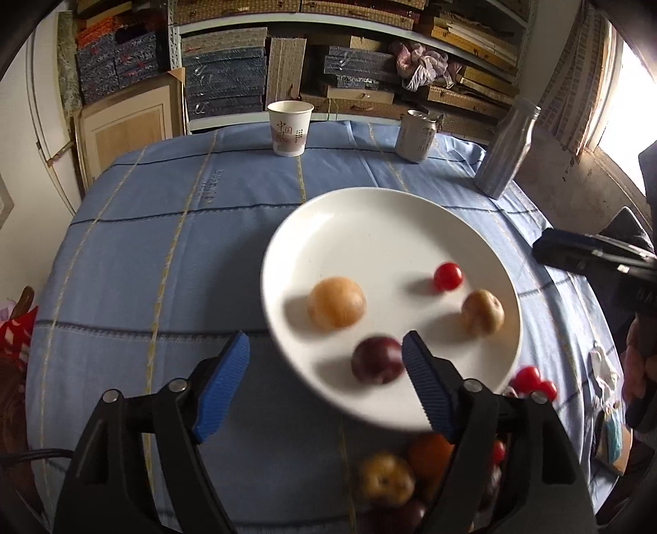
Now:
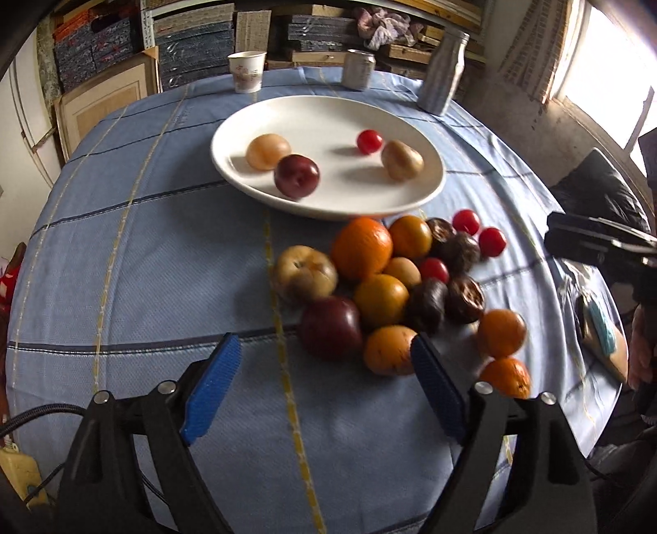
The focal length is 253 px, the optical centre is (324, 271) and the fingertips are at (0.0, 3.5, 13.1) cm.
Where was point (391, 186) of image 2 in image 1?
[466, 344]
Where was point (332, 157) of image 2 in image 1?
[406, 300]
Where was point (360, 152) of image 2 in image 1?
[435, 289]
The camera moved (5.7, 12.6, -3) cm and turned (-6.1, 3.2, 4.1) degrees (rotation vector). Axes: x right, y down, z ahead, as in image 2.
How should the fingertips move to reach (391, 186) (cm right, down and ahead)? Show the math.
In image 1: (466, 344)
Lens distortion: too large to triangulate
Estimated depth ≈ 25.0 cm
Right of the camera ≈ 7.0 cm
Down from the camera ≈ -9.0 cm
Offset = (right, down, depth) − fingertips = (7.0, -9.0, 25.0) − (0.0, 3.5, 13.1) = (7.0, -12.5, 11.9) cm
Would the fingertips close on that exact spot? no
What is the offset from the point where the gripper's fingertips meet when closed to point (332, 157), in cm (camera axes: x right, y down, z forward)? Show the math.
In image 1: (406, 300)
Lens distortion: too large to triangulate
Estimated depth ≈ 26.5 cm
Right of the camera ≈ 0.9 cm
Down from the camera ≈ -12.8 cm
Offset = (right, down, depth) − fingertips = (0.9, -12.8, 26.5) − (0.0, 3.5, 13.1) = (0.9, -16.3, 13.4) cm
Would the fingertips close on that exact spot? no
